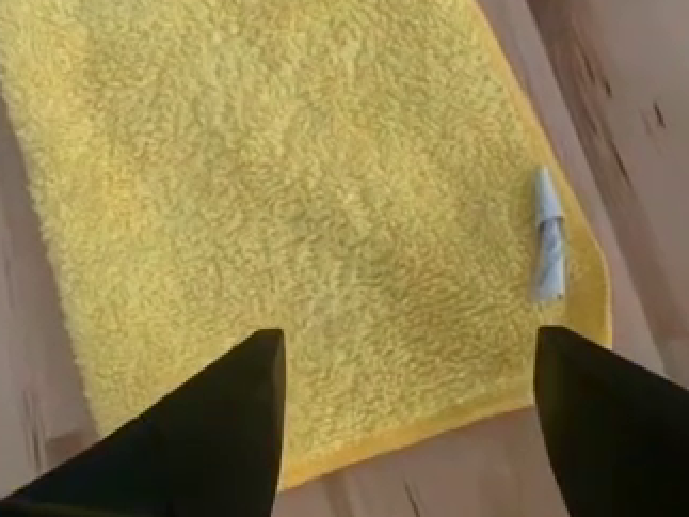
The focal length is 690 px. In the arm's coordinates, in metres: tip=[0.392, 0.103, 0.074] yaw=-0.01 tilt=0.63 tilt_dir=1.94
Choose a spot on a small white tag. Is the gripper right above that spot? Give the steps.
Small white tag: pixel (551, 233)
Going straight down, the gripper lands at: (466, 370)
Offset right in the image ~ 0.024 m
Offset up in the image ~ 0.034 m
Image right, in the arm's axes = (cos(yaw), sin(yaw)) = (cos(-0.01), sin(-0.01)) = (1.000, -0.010)
Image up, in the arm's axes = (-sin(yaw), cos(yaw)) = (0.010, 1.000)
Move = offset right * image right + offset up * image up = 0.024 * (1.000, -0.010) + 0.034 * (0.010, 1.000) = (0.024, 0.034) m
New position = tip + move = (0.392, 0.103) + (0.024, 0.034) = (0.416, 0.137) m
Length of the move = sqrt(0.024**2 + 0.034**2) = 0.042 m
Lined up (within 0.02 m)? 0.042 >= 0.02, so no
